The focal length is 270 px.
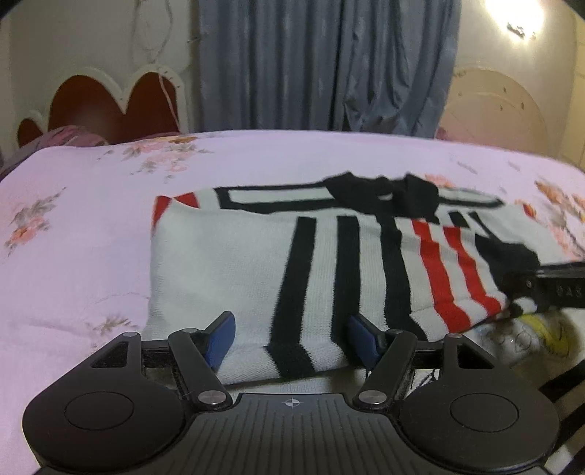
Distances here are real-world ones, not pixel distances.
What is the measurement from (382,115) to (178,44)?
1.160 metres

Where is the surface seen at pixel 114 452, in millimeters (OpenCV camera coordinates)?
(-36, 41, 35)

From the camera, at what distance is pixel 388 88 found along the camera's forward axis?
1.201 meters

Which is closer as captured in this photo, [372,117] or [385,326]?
[385,326]

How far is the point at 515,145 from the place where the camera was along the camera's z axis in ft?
4.970

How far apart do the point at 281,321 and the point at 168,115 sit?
59.09 inches

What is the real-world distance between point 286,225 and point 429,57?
156.2 centimetres

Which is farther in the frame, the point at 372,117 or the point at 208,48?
the point at 372,117

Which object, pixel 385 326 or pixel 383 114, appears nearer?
pixel 385 326

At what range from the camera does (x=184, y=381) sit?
6.7 centimetres

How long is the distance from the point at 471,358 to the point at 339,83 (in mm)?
1488

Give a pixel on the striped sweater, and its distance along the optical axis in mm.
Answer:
(227, 263), 190 mm

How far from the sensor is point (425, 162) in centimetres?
40.3

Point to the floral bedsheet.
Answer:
(73, 219)

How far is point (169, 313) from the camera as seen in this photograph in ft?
0.502

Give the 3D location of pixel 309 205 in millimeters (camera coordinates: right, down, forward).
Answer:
(16, -48, 271)

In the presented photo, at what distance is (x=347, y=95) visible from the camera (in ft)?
4.141

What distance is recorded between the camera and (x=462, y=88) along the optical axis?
1.277 meters

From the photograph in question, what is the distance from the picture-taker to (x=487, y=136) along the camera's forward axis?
4.877ft
